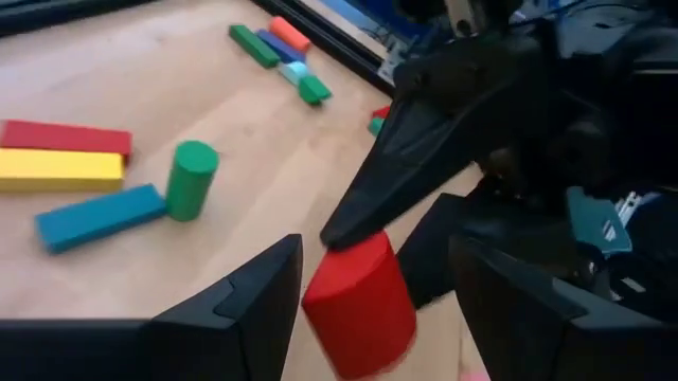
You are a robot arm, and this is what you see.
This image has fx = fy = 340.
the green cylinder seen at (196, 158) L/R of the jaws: Left.
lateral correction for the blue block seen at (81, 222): Left.
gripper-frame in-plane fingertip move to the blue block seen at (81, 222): Left 17.9cm, down 3.7cm.
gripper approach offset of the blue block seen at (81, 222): 10.3cm.
